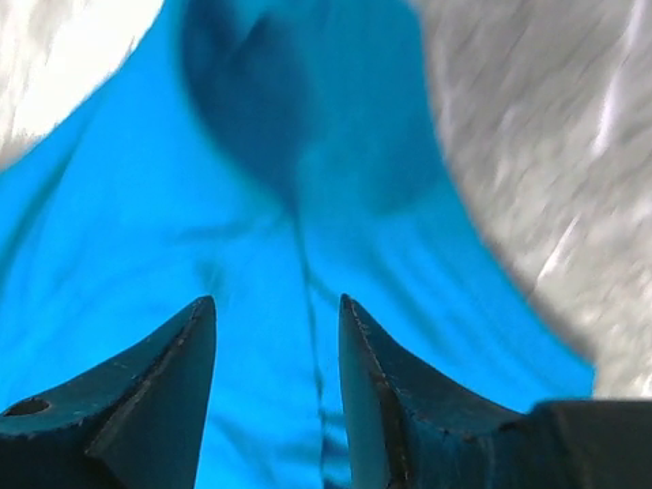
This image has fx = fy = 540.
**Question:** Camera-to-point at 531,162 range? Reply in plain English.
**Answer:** 6.4 inches.

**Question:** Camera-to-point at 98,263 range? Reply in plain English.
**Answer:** 7.6 inches.

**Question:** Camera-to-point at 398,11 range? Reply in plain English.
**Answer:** 5.5 inches.

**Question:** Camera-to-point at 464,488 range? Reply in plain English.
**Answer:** 2.0 inches.

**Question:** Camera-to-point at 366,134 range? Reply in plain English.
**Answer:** 6.3 inches.

